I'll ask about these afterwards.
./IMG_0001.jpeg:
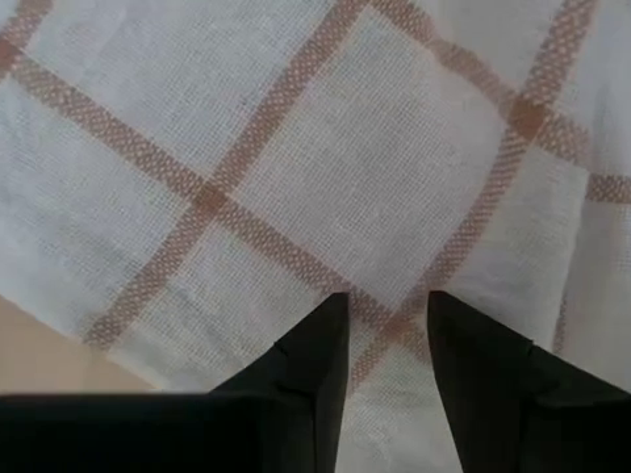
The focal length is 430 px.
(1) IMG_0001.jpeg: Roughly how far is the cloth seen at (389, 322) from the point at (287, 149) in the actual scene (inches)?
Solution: 2.0 inches
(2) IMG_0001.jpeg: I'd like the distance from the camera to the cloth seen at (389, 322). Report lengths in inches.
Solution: 4.3 inches
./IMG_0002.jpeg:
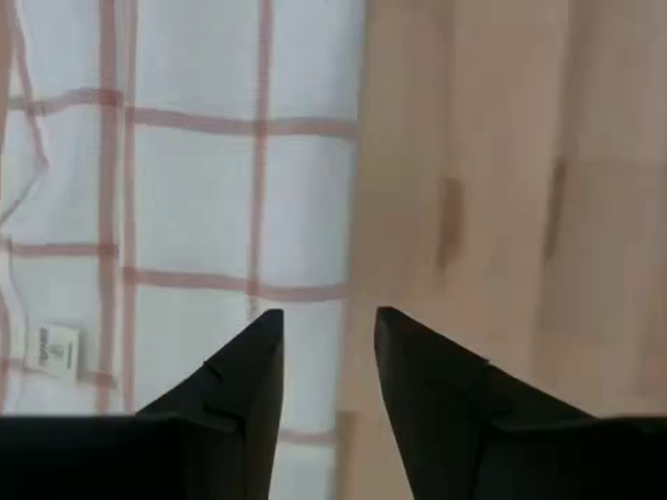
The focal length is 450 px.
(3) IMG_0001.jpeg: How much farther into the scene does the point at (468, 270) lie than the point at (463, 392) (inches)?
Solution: 1.1 inches
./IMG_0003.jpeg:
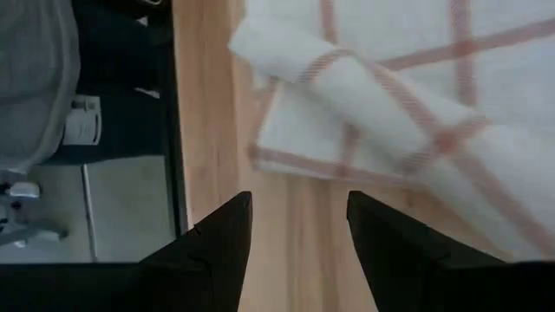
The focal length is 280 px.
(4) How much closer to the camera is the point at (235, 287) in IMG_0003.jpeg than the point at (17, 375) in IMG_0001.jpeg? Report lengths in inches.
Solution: 1.3 inches
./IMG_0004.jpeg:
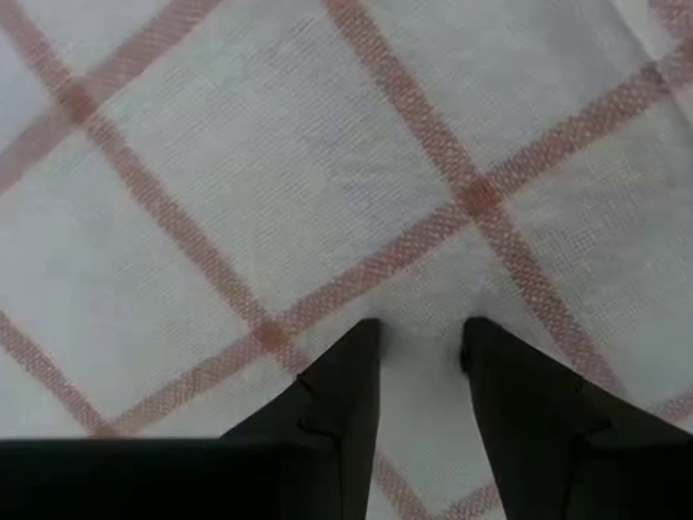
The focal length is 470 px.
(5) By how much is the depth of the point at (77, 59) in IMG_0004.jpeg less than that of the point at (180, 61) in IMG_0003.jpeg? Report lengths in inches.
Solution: 4.1 inches
